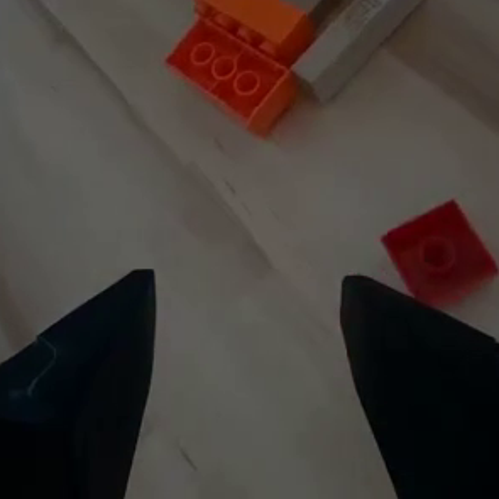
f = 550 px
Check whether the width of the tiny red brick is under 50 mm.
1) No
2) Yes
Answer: 2
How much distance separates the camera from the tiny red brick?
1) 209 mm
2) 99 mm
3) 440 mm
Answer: 1
